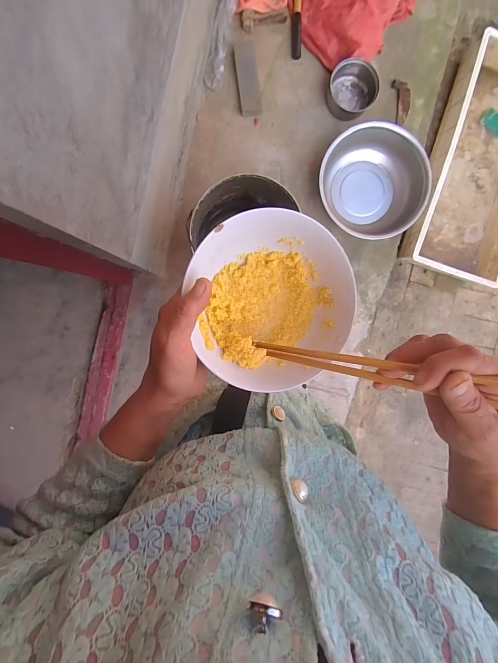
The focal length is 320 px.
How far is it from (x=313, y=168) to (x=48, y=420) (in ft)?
4.07

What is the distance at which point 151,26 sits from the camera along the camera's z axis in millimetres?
591

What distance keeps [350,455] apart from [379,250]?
1082mm

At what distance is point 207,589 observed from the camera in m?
0.16

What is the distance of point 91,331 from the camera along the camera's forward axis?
1.08 m

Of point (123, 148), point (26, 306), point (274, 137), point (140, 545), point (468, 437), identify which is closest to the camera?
point (140, 545)

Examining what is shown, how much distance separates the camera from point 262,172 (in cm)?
110.0

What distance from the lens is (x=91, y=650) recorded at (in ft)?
0.51

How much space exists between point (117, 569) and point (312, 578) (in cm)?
11.2

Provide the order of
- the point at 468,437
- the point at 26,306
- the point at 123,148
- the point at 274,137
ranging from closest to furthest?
the point at 468,437 → the point at 123,148 → the point at 26,306 → the point at 274,137

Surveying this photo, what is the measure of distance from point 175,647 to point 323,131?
4.271 feet

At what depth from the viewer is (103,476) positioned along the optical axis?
26.7 centimetres

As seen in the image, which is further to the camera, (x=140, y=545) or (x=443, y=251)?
(x=443, y=251)

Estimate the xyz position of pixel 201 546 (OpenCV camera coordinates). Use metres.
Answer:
(-0.029, 0.129, 0.191)

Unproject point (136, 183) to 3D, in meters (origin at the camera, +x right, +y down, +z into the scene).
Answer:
(-0.244, -0.322, 0.693)

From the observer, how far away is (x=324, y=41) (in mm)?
1068

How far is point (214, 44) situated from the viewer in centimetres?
102.5

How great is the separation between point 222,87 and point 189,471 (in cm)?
122.4

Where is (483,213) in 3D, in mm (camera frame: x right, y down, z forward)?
(920, -465, 1248)

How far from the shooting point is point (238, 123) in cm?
108.1

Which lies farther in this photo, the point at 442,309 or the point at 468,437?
the point at 442,309

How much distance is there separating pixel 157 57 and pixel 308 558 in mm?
862

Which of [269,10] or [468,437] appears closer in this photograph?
[468,437]
